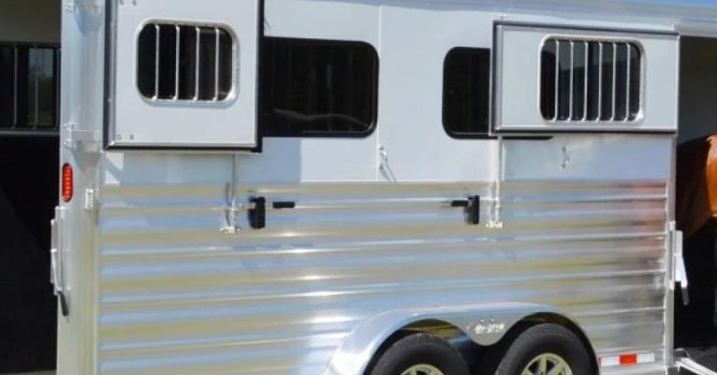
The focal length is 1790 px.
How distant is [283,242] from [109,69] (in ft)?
4.28

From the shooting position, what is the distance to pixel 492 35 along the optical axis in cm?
957

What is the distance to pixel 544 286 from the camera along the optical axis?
983 cm

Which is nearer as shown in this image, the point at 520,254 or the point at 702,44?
the point at 520,254

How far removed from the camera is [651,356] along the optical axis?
407 inches

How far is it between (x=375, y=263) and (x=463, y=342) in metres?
0.80

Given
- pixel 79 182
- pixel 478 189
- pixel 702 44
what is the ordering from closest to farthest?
pixel 79 182 → pixel 478 189 → pixel 702 44

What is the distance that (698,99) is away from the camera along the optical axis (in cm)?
1245

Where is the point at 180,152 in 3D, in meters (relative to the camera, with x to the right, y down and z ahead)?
(-0.83, -0.16, 8.39)

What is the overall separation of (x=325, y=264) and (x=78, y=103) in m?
1.58

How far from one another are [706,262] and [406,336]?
157 inches

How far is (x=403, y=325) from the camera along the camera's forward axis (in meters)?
9.11

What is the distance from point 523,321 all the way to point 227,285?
1.91 metres

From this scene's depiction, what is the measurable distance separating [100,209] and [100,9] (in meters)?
0.90

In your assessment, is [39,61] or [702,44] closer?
[39,61]

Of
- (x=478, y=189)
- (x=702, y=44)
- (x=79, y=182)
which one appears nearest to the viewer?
(x=79, y=182)

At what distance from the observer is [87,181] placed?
26.7 feet

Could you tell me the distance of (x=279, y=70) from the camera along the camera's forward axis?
345 inches

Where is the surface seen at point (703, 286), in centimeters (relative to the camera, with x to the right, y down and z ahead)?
(244, 70, 1253)

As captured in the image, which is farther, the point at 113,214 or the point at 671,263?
the point at 671,263

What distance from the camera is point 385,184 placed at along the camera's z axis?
917 centimetres

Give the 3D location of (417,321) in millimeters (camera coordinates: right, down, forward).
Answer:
(301, 688, 9188)

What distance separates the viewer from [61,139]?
320 inches
